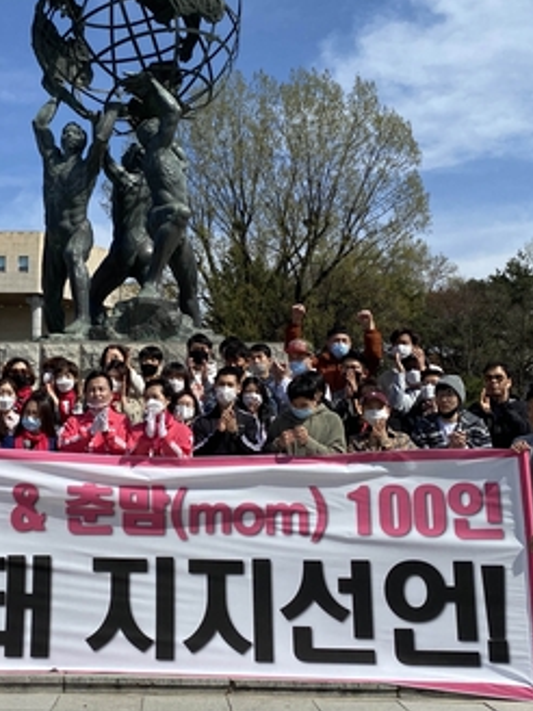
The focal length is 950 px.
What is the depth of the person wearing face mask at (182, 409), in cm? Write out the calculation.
Edges: (192, 393), (178, 421)
Actual span ≈ 23.4 cm
Span in pixels = sqrt((192 - 178)^2 + (421 - 393)^2) = 31 px
Depth = focal length * actual span / span in pixels = 950 * 23.4 / 31 = 717.1 cm
